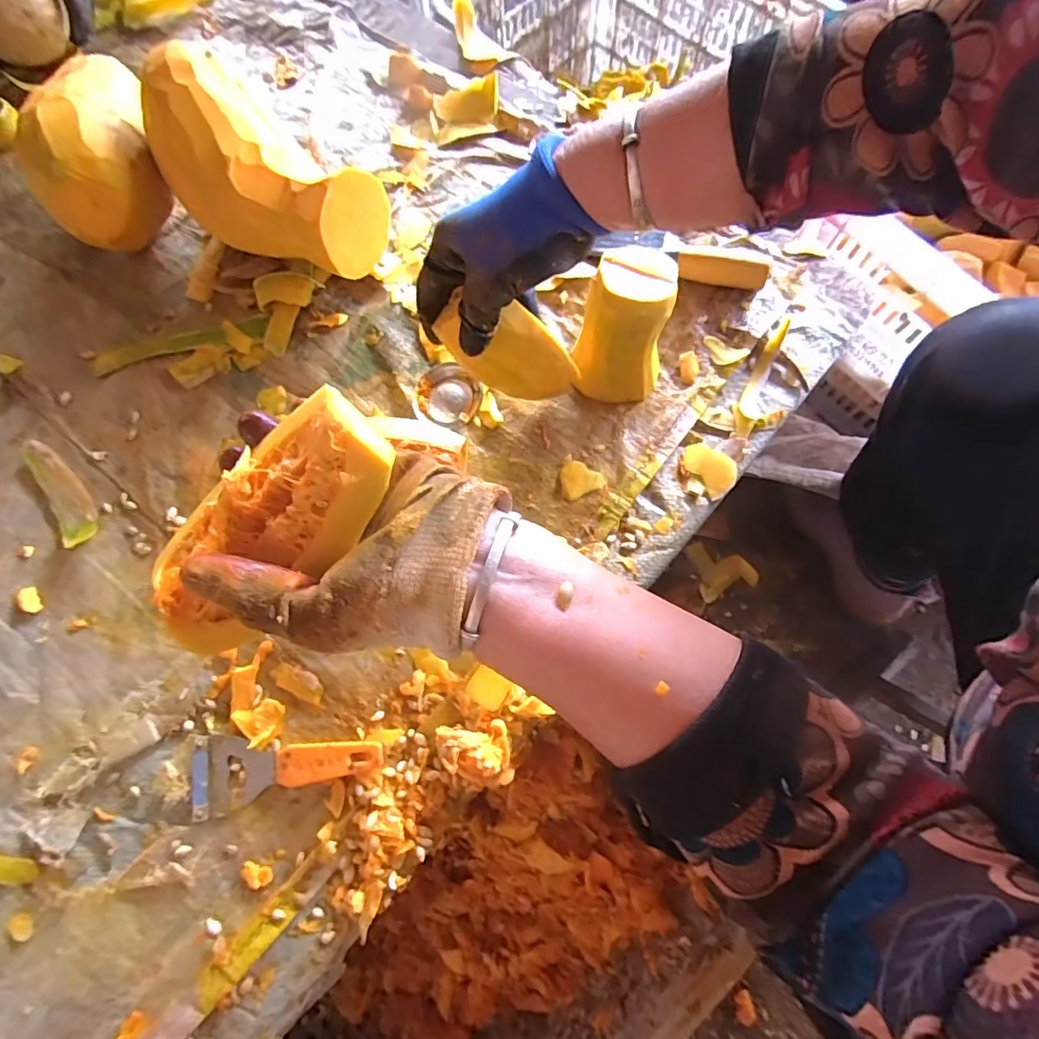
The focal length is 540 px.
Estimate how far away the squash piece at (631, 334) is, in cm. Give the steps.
Endpoints: (642, 248), (605, 402)
Physical span ≈ 13.2 cm
Apparent span = √((642 - 605)² + (402 - 248)²) = 158 px
Distance = focal length · physical span / apparent span = 540 · 13.2 / 158 = 45.1 cm
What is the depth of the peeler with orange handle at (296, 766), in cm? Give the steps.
Endpoints: (190, 805), (381, 745)
Physical span ≈ 14.8 cm
Apparent span = √((381 - 190)² + (805 - 745)²) = 200 px
Distance = focal length · physical span / apparent span = 540 · 14.8 / 200 = 40.0 cm
